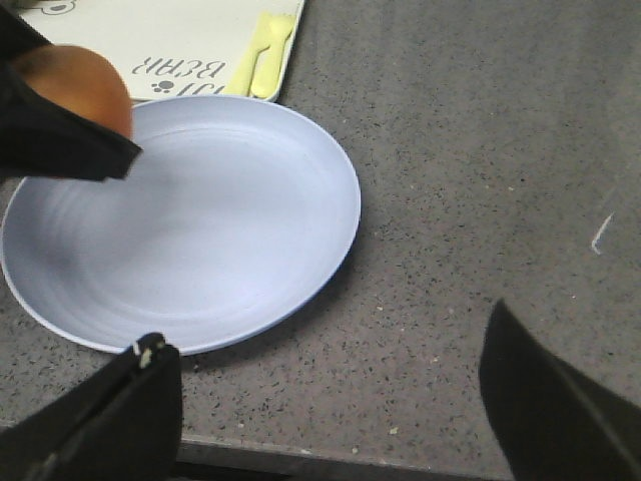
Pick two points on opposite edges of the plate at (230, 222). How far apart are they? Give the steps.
True size: about 22.3 cm
Opposite edges: (41, 322), (329, 134)
Apparent size = sqrt((329 - 41)^2 + (322 - 134)^2) = 344 px
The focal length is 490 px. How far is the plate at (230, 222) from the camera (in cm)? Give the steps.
Depth = focal length * true size / apparent size = 490 * 22.3 / 344 = 31.8 cm
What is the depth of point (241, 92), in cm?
45.2
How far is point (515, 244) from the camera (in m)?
0.34
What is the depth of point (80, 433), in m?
0.07
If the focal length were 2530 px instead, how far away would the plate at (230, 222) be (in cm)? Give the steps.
Depth = focal length * true size / apparent size = 2530 * 22.3 / 344 = 164.0 cm
